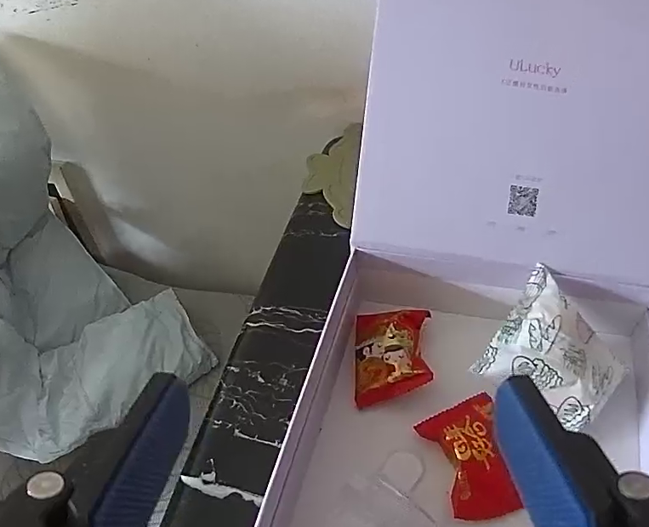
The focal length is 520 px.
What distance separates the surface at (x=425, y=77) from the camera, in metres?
~0.331 m
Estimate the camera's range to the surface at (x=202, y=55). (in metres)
~0.557 m
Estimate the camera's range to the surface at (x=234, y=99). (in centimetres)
~59.1 cm
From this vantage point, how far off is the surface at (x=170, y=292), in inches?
~29.0 in
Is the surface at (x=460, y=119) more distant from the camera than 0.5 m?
no
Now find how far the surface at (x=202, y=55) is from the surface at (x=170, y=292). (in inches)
~13.5 in
